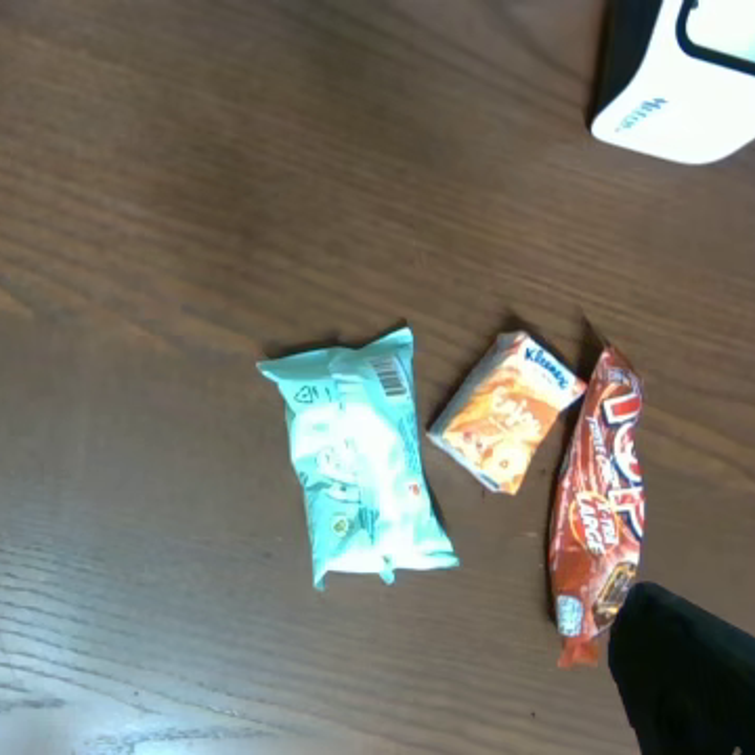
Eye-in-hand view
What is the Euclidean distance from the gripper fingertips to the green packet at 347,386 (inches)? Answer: 9.8 inches
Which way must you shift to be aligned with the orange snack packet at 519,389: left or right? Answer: Right
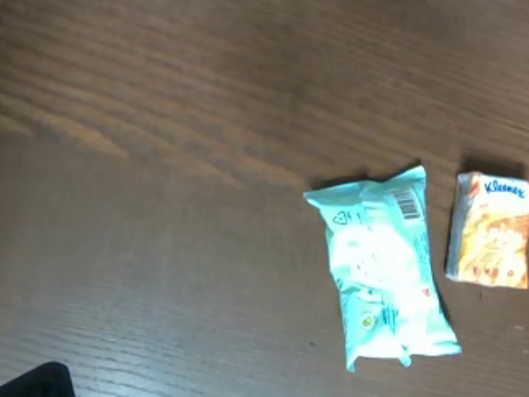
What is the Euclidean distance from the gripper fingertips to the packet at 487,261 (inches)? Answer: 10.8 inches
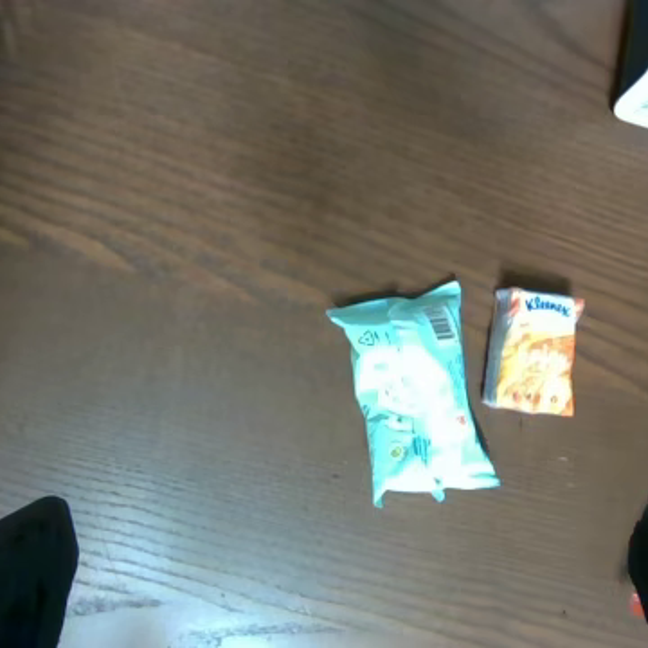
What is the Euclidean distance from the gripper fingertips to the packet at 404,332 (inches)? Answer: 9.6 inches
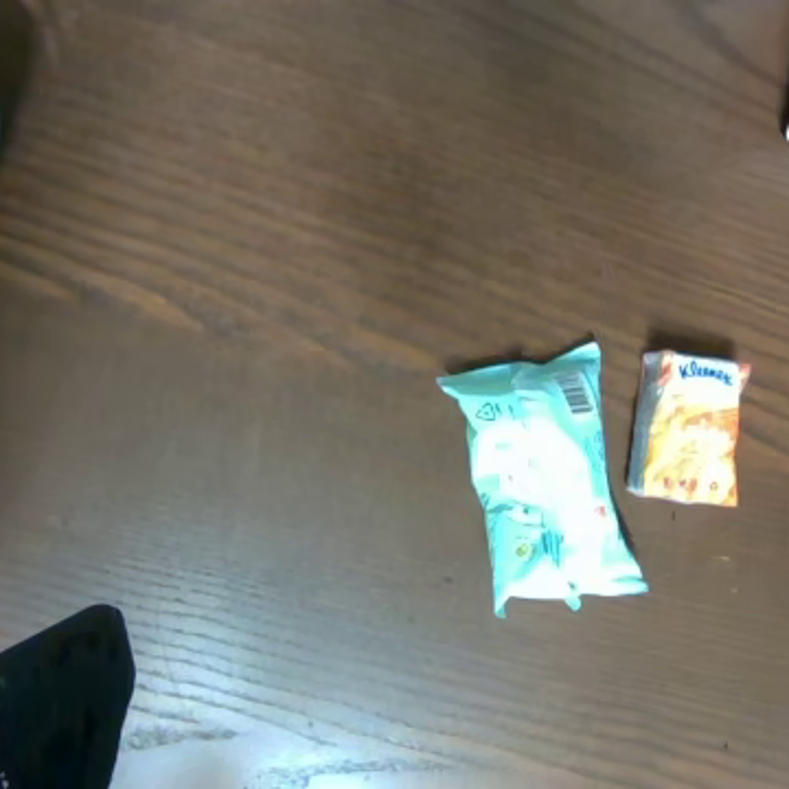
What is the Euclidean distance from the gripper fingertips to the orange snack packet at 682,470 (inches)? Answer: 10.8 inches
